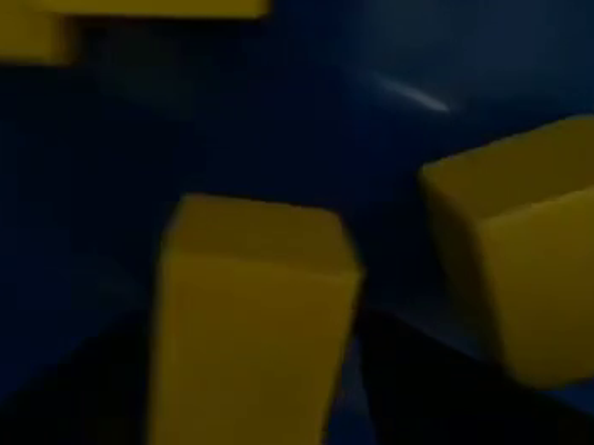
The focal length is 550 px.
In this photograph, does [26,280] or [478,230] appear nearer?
[478,230]

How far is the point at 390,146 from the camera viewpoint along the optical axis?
10.4 cm

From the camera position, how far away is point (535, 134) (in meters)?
0.101

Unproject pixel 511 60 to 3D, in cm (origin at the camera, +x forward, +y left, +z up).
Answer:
(10.1, -3.6, 2.8)

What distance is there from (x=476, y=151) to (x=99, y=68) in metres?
0.069

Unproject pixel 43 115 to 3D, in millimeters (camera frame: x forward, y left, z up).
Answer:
(95, 47, 20)

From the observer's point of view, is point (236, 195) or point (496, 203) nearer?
point (496, 203)

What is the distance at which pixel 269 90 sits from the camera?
0.098 meters

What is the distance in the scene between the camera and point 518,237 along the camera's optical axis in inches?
3.19

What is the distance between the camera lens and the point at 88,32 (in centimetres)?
9.1

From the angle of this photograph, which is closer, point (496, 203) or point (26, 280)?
point (496, 203)

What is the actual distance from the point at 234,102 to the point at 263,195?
0.018 m

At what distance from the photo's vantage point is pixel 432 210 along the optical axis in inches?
4.00

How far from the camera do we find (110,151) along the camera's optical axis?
0.325ft

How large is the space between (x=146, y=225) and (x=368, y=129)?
0.045 meters

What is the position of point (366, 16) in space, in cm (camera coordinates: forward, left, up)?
(9.6, -1.1, 3.5)

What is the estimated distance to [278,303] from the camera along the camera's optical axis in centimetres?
8.3

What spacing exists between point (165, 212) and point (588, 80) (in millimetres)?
78

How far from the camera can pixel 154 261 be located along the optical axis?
0.351 ft

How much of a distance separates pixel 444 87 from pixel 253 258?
0.154ft

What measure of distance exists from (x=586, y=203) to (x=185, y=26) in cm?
6.7
